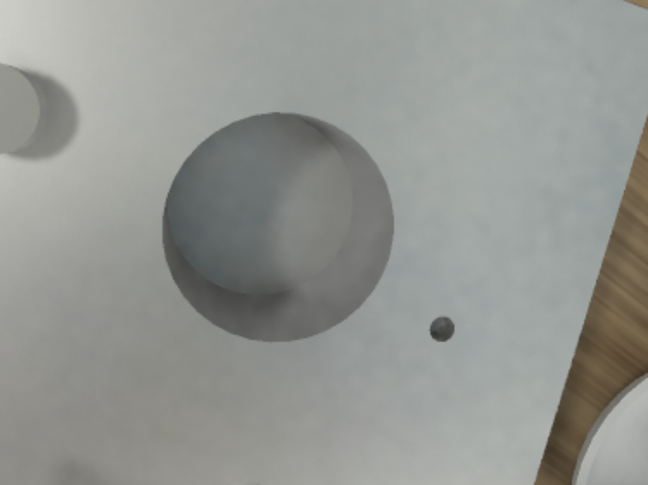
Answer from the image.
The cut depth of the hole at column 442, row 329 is 0.8 cm.
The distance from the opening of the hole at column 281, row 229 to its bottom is 4.2 cm.
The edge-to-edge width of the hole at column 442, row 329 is 0.6 cm.
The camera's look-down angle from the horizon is 76 degrees.
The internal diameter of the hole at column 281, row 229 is 4.8 cm.
